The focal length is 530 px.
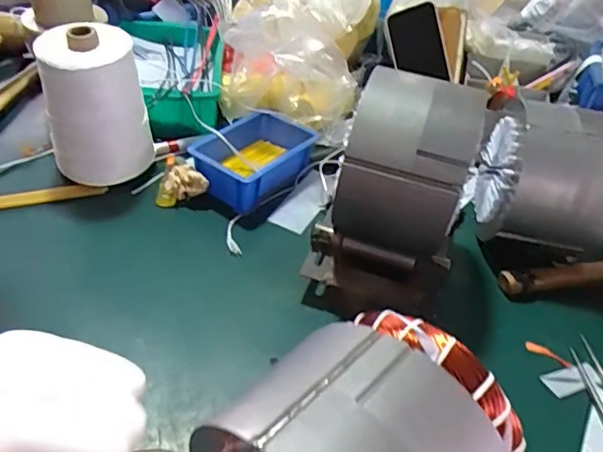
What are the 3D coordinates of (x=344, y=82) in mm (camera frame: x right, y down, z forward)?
(53, -177, 662)

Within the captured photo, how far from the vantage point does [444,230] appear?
48.5cm

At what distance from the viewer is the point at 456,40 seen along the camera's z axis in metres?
0.780

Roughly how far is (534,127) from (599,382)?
0.249m

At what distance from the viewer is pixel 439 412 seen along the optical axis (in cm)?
28.5

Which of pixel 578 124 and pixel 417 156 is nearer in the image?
pixel 417 156

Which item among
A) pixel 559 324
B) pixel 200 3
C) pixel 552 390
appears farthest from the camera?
pixel 200 3

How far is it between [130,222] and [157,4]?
426 millimetres

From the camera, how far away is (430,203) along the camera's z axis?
464 mm

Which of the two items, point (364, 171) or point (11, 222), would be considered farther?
point (11, 222)

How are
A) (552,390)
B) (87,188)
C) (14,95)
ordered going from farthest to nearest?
(14,95) > (87,188) > (552,390)

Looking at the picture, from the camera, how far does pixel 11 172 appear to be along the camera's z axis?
0.639 meters

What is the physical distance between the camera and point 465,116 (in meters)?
0.455

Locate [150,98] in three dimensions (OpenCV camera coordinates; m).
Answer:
(-0.190, -0.162, 0.666)

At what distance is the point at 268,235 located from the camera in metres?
0.620

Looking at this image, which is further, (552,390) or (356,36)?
(356,36)

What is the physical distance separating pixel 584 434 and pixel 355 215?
268 mm

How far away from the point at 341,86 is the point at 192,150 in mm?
200

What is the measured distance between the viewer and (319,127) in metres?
0.749

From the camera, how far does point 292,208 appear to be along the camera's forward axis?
0.652 meters

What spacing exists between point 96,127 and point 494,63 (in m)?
0.586

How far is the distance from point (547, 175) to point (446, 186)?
0.157 m

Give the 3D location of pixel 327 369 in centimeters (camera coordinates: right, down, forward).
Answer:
(1.4, 7.8, 29.1)
